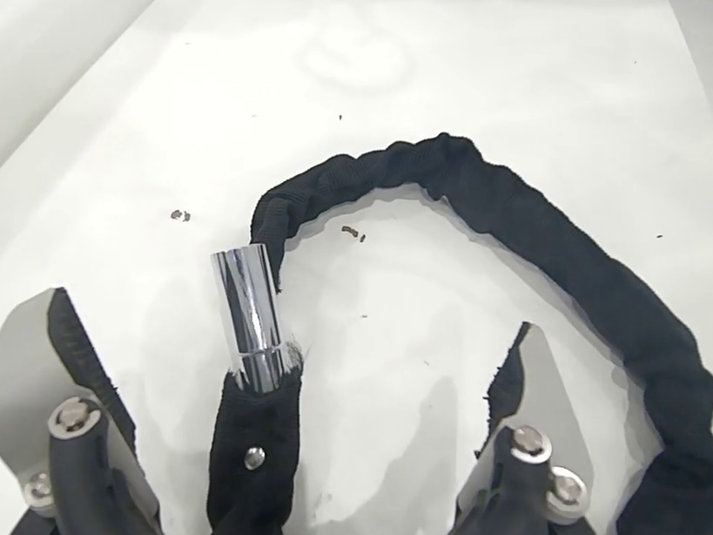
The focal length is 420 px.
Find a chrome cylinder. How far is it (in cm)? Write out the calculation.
Position in the image: (259, 353)
Edges: (234, 249), (269, 392)
Size in the image = sqrt((269 - 234)^2 + (392 - 249)^2) = 147 px
True size: about 4.8 cm
Depth = focal length * true size / size in the image = 420 * 4.8 / 147 = 13.7 cm
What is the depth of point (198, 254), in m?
0.186
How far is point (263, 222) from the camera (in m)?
0.166
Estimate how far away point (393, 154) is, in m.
0.187
